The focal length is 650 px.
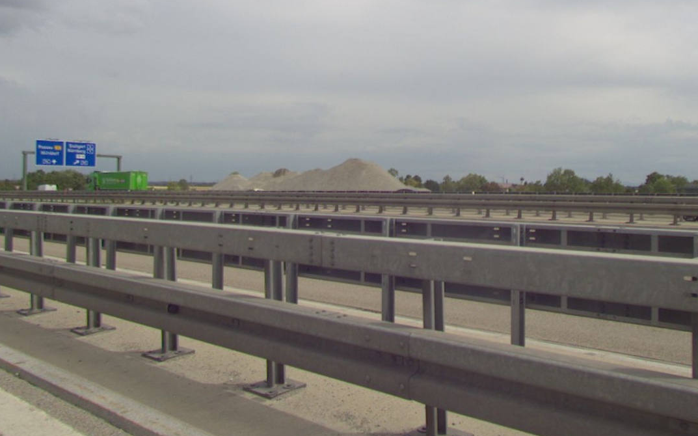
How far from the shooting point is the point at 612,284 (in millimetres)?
9333

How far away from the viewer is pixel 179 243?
17.6 meters

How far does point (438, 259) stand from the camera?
41.6 ft

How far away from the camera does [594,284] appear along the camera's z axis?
9.43 metres

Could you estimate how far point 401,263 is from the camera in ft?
40.6

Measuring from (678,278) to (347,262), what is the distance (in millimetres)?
5834

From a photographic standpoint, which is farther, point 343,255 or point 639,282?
point 343,255

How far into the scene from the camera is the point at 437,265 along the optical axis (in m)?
11.8

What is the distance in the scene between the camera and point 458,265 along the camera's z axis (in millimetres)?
11919

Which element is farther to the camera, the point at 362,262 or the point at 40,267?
the point at 362,262

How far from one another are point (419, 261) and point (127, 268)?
18.2 ft

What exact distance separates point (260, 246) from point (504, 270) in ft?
23.3

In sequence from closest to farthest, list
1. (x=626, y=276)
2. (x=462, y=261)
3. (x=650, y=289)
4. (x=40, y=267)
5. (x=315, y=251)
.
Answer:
(x=650, y=289), (x=626, y=276), (x=40, y=267), (x=462, y=261), (x=315, y=251)

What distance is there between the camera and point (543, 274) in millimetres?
10540

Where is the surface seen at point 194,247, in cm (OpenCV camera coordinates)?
(-385, 70, 1646)

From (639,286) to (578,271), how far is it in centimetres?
172

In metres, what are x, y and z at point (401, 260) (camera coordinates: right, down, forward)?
(1.04, 0.81, 12.80)

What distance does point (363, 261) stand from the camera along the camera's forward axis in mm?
12699

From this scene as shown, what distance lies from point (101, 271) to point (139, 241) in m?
7.19

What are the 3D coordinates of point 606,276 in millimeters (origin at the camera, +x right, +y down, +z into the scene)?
(4046, 901, 10096)

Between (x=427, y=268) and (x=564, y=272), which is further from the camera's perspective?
(x=427, y=268)

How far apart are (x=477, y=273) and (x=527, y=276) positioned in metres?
0.83

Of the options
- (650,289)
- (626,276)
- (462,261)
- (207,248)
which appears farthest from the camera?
(207,248)
